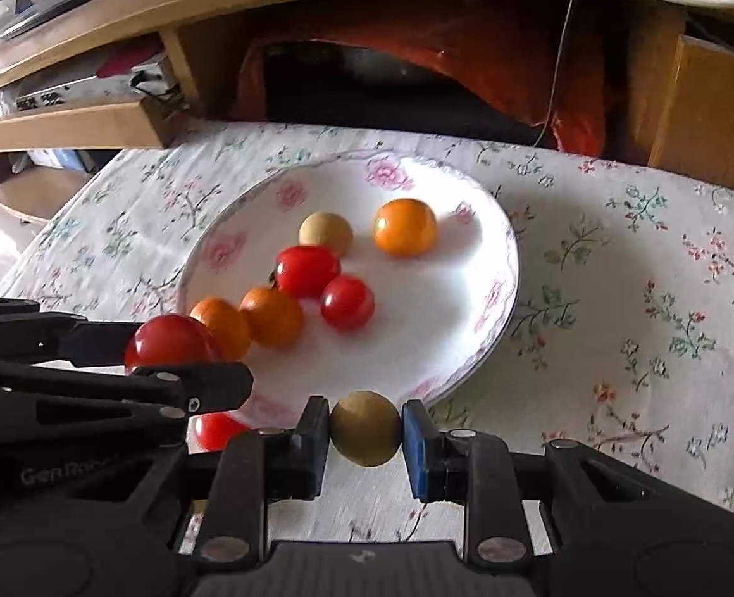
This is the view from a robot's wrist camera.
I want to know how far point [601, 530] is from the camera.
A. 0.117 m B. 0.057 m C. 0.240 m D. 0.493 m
B. 0.057 m
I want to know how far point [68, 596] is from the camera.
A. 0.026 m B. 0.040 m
B. 0.040 m
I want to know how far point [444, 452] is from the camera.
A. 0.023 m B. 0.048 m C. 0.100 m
C. 0.100 m
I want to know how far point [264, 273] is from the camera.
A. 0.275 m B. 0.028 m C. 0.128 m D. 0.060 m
A. 0.275 m
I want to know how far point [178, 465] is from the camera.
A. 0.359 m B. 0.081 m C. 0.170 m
B. 0.081 m
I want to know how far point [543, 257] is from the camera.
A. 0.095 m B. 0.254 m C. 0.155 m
B. 0.254 m
